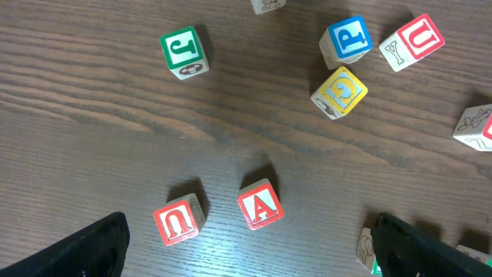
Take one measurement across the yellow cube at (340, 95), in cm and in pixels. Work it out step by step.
Real size ≈ 3.1 cm
Edge pixels: (325, 81), (353, 107)
Size in pixels = √((353 - 325)² + (107 - 81)²) = 38 px
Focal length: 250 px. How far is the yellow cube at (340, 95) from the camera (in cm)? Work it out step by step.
Distance from the camera = focal length × real size / size in pixels = 250 × 3.1 / 38 = 20.4 cm
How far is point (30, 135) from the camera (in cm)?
23.4
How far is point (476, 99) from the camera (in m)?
0.228
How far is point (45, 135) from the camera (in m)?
0.234
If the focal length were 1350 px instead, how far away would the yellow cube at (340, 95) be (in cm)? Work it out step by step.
Distance from the camera = focal length × real size / size in pixels = 1350 × 3.1 / 38 = 110.1 cm
